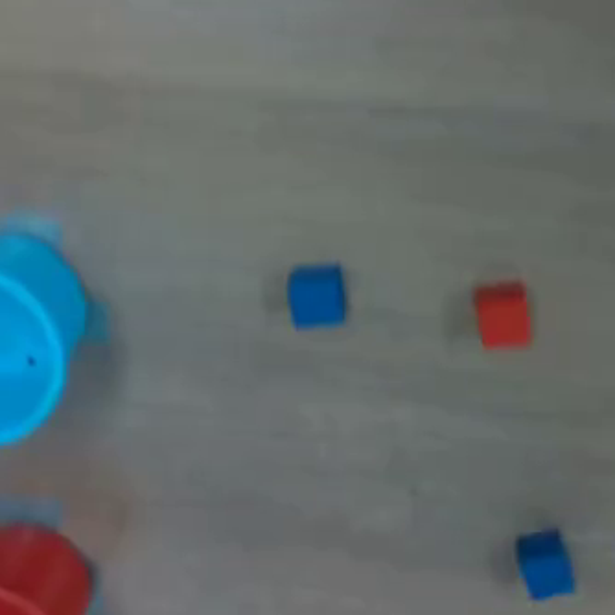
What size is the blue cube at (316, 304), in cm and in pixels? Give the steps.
Real size: about 3.3 cm
Opposite edges: (316, 266), (316, 326)
Size in pixels = 326 - 266 = 60 px
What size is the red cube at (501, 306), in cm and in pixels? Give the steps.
Real size: about 3.5 cm
Opposite edges: (499, 283), (506, 347)
Size in pixels = sqrt((506 - 499)^2 + (347 - 283)^2) = 64 px
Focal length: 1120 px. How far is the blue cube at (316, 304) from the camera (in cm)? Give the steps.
Distance = focal length * real size / size in pixels = 1120 * 3.3 / 60 = 61.6 cm
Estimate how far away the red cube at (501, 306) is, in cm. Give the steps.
Distance = focal length * real size / size in pixels = 1120 * 3.5 / 64 = 61.2 cm
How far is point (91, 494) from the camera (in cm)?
65.3
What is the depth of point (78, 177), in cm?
58.8
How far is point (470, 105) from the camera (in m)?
0.561
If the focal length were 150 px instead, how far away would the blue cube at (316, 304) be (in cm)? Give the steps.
Distance = focal length * real size / size in pixels = 150 * 3.3 / 60 = 8.2 cm
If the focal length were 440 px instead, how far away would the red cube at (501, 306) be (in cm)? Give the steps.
Distance = focal length * real size / size in pixels = 440 * 3.5 / 64 = 24.1 cm
